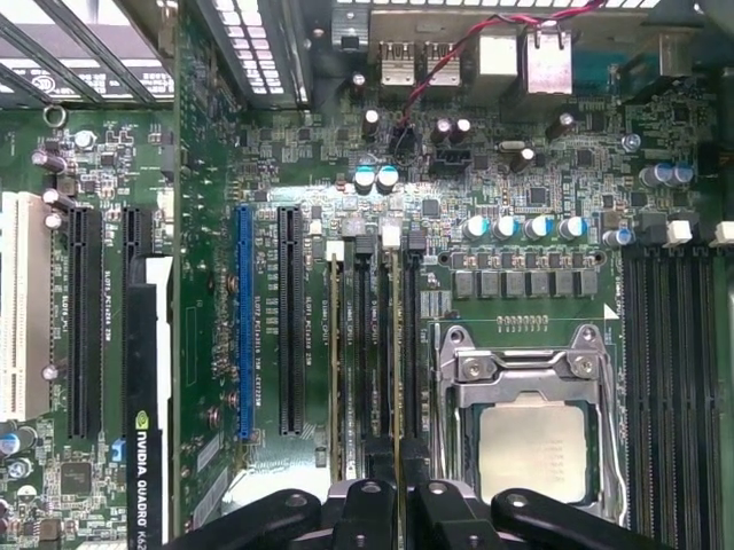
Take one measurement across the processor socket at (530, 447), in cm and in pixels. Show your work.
Physical size ≈ 4.3 cm
Edges: (479, 447), (586, 447)
Size in the image = 586 − 479 = 107 px
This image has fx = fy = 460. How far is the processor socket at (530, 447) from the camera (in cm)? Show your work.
Distance from the camera = focal length × physical size / size in the image = 460 × 4.3 / 107 = 18.5 cm
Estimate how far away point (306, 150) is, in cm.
18.8
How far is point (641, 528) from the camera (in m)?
0.18
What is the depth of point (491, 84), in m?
0.17
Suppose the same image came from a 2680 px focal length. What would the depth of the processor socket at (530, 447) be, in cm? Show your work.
Distance from the camera = focal length × physical size / size in the image = 2680 × 4.3 / 107 = 107.7 cm
